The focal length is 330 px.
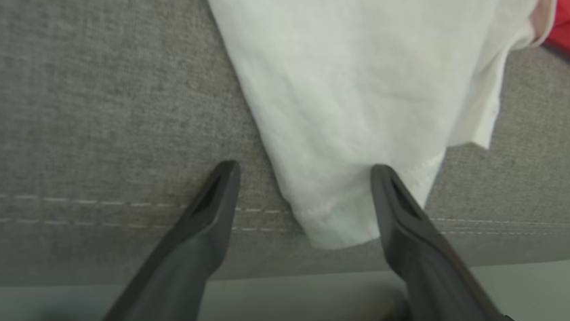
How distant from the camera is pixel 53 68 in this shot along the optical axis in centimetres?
7.5

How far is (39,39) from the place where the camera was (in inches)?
2.84

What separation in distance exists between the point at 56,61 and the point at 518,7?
149mm

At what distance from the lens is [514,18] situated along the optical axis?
0.398 feet

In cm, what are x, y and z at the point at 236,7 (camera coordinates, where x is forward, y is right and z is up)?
(8.4, -1.2, 3.8)

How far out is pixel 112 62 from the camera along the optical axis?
79mm

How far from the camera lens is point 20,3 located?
6.9 cm

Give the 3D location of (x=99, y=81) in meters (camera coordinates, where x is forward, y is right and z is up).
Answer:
(0.079, -0.043, 0.018)

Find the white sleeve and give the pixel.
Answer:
[350, 59]

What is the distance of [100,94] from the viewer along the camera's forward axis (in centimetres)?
8.0

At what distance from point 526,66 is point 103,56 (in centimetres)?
15.4

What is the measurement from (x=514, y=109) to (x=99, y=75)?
0.498 ft

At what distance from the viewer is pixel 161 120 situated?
87 millimetres

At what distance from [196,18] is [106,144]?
3.8 centimetres

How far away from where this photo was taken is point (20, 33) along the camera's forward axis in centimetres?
7.0
